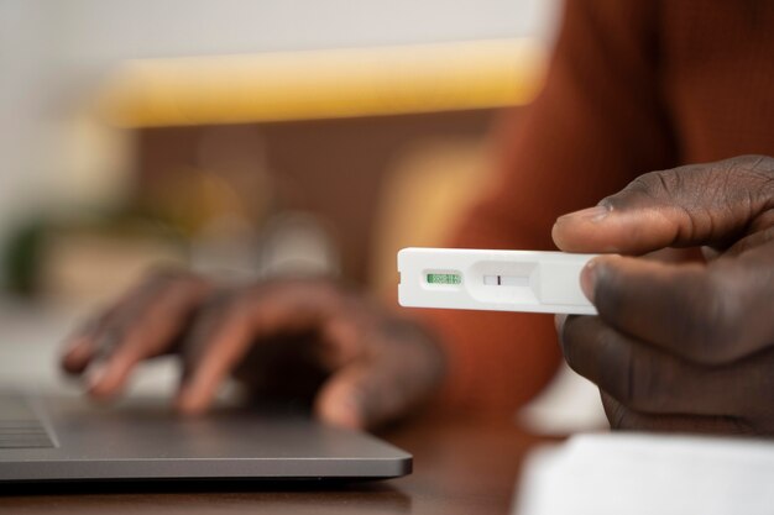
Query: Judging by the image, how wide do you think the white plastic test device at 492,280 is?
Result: 1.9 cm.
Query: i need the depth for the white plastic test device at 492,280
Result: 47.4 cm.
